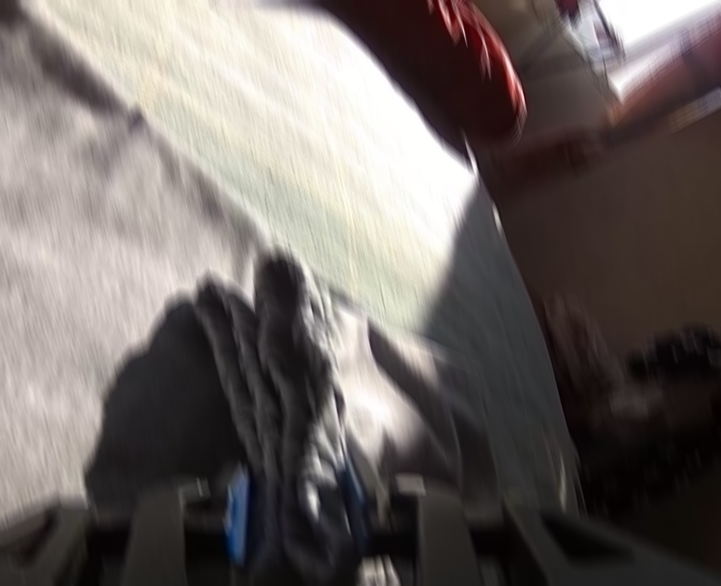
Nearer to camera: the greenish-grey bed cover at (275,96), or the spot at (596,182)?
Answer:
greenish-grey bed cover at (275,96)
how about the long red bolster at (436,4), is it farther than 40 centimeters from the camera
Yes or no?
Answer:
yes
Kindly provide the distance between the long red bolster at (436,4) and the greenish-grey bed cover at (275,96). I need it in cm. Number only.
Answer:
59.7
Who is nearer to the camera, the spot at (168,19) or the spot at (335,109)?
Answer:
spot at (168,19)
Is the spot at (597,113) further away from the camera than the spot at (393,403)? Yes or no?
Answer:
yes
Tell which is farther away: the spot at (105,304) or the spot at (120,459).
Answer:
spot at (105,304)
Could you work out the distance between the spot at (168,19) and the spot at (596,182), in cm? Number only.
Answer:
194.1
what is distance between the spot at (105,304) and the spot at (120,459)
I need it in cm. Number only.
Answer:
5.2
